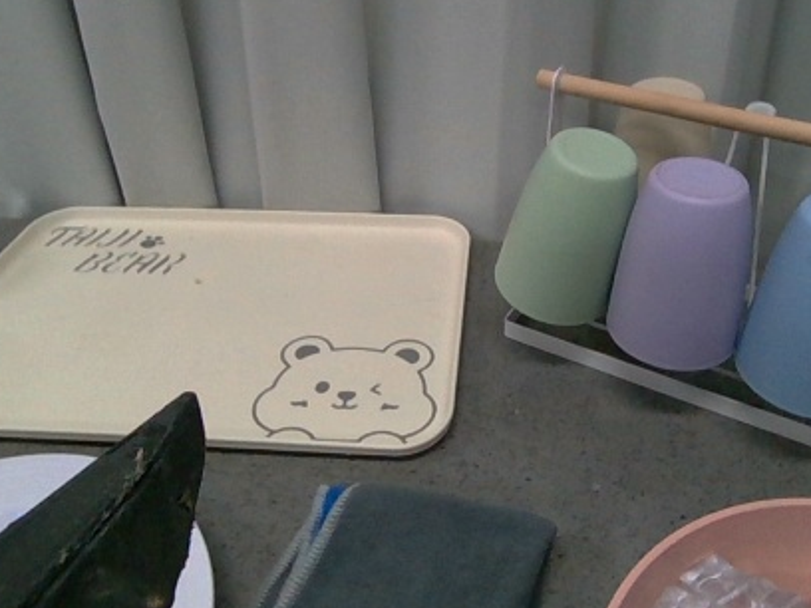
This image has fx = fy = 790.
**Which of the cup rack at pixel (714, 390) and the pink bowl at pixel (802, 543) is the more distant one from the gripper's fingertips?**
the cup rack

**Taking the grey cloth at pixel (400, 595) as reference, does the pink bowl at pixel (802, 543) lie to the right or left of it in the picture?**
right

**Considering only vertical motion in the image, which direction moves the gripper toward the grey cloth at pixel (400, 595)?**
down

